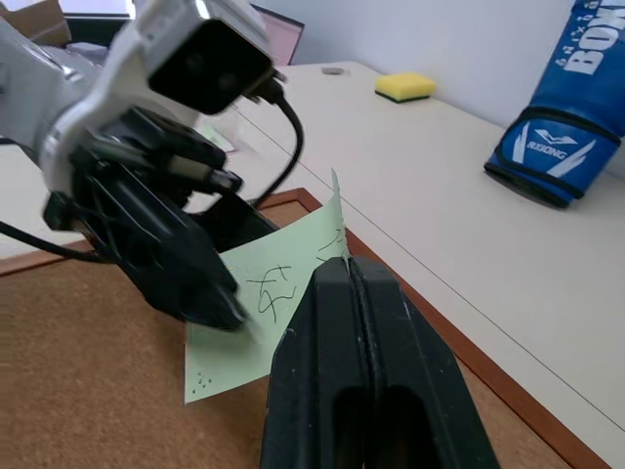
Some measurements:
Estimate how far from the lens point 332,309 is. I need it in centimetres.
Relative to the camera, point 332,309 sits at a depth of 6.9 centimetres.
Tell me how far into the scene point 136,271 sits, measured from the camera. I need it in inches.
The camera sees point 136,271 at a depth of 5.0 inches.
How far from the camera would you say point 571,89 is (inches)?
In this image, the depth of point 571,89 is roughly 17.2 inches.
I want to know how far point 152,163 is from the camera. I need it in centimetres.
The distance from the camera to point 152,163 is 14.4 centimetres.
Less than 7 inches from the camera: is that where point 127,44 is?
yes
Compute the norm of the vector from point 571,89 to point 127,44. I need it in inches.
The direct distance between point 571,89 and point 127,44 works out to 19.1 inches.
